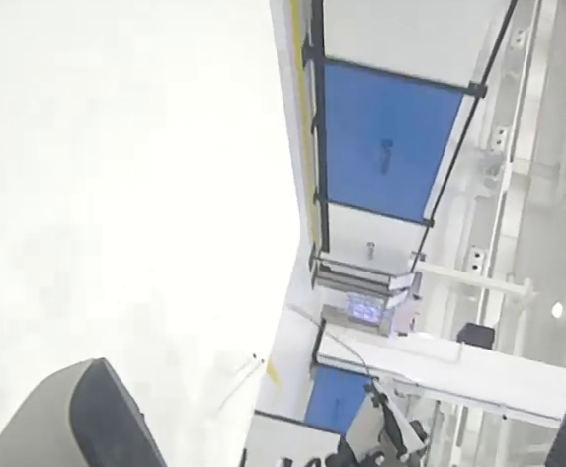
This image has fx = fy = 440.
> From where the camera sits, does the spot at x=260, y=330 lie nearer than the spot at x=10, y=315?
no
> From where the camera sits, does the spot at x=406, y=29 lie nearer than the spot at x=26, y=334?
no
> From where the camera sits, does the spot at x=200, y=296 lie nearer than the spot at x=194, y=127?
no
> how far is it the spot at x=260, y=330 to the spot at x=26, y=334
In centimetres, please.
roughly 57.5 centimeters
> depth of the spot at x=232, y=277
In centimetres, please.
roughly 57.8 centimeters
> Next, the distance between the spot at x=232, y=277 and the spot at x=194, y=127. In centimetres, please.
roughly 23.1 centimeters
> Please compute the straight-line distance between the spot at x=10, y=315 and the spot at x=406, y=29. In centimetres, please.
roughly 185.8 centimeters
